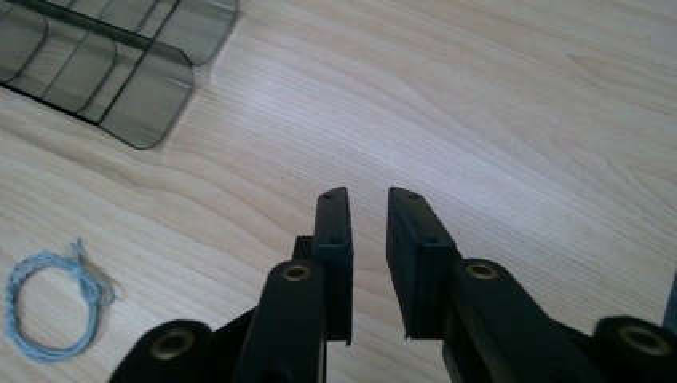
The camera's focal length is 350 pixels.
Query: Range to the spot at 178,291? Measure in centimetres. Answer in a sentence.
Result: The z-distance from the camera to the spot at 178,291 is 18.6 cm.
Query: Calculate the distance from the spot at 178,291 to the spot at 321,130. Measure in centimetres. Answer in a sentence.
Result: Taking depth into account, the spot at 178,291 and the spot at 321,130 are 12.0 cm apart.
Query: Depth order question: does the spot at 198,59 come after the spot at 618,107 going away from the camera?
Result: yep
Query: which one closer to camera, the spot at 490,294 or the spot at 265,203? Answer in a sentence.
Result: The nearer to the camera, of the spot at 490,294 and the spot at 265,203, is the spot at 490,294.
